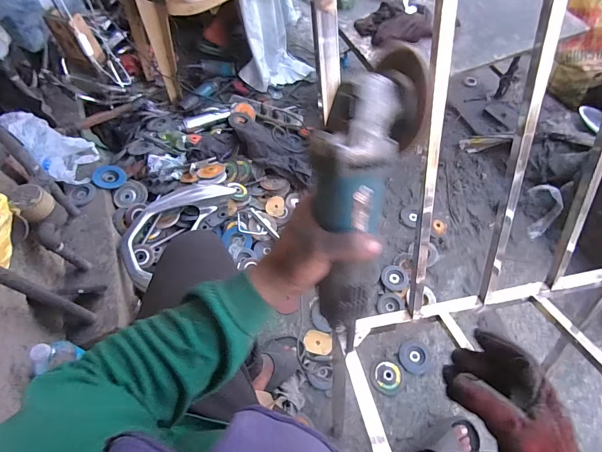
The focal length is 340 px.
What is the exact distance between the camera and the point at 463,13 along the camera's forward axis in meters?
1.219

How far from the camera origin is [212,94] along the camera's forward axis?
154.9 centimetres

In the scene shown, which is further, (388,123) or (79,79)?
(79,79)

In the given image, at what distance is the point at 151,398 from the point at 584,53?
188.2cm

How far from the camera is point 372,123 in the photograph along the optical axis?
0.912 feet

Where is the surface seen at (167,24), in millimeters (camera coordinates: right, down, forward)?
(-499, -750, 1303)

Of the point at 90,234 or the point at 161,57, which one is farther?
the point at 161,57

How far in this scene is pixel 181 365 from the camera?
0.325m

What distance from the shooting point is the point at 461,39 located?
116.0 centimetres

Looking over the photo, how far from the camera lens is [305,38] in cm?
183.8

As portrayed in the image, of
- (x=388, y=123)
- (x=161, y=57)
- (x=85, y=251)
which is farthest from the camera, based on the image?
(x=161, y=57)

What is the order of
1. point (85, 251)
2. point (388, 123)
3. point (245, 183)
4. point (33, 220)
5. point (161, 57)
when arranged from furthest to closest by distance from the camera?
point (161, 57) > point (245, 183) > point (85, 251) > point (33, 220) > point (388, 123)

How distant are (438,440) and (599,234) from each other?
830 millimetres

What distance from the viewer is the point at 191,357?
0.326 metres

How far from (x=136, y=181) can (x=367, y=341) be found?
3.098ft

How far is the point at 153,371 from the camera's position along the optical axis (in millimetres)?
317

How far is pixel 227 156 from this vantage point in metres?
1.274

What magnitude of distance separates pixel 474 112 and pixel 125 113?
4.880 feet

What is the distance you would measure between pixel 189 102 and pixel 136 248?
0.750 meters

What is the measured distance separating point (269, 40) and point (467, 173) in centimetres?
102.0

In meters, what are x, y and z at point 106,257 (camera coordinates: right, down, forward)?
(-0.567, 0.091, 1.018)

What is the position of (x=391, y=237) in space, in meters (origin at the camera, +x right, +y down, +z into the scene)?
(0.327, 0.042, 1.239)
